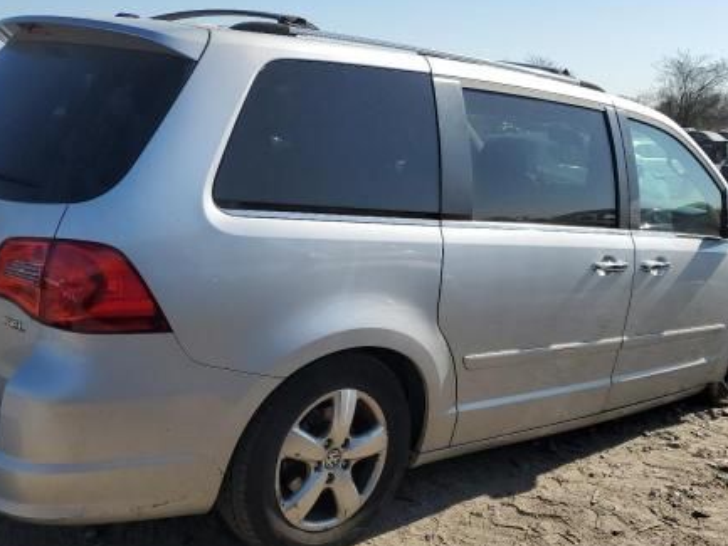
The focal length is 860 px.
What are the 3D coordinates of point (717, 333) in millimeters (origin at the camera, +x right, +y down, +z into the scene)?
(1885, 323, 4633)

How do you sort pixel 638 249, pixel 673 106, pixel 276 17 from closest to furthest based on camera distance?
pixel 276 17
pixel 638 249
pixel 673 106

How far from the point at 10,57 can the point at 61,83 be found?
46 cm

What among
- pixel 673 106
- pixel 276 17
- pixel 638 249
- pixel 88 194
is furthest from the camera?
pixel 673 106

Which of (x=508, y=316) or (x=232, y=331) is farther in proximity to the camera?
(x=508, y=316)

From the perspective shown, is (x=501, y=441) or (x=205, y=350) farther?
(x=501, y=441)

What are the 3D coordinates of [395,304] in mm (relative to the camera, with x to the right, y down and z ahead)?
(109, 109, 2942)

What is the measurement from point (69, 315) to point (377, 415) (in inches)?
45.8

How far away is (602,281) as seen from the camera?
3.73m

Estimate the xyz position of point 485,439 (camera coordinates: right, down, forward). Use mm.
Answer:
(495, 681, 3541)

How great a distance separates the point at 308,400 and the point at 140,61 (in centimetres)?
119

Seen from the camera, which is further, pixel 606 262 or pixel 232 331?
pixel 606 262

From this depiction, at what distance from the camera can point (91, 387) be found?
236cm

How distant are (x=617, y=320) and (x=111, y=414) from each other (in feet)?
7.73

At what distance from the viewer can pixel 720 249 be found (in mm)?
4521

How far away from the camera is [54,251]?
236cm

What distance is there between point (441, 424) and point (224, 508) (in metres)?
0.91

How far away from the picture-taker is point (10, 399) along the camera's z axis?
2373mm

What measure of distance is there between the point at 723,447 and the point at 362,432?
2361 millimetres

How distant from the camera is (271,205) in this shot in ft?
8.77

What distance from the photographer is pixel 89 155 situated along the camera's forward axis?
2.51 meters

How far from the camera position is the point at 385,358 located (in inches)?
120

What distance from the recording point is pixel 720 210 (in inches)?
184
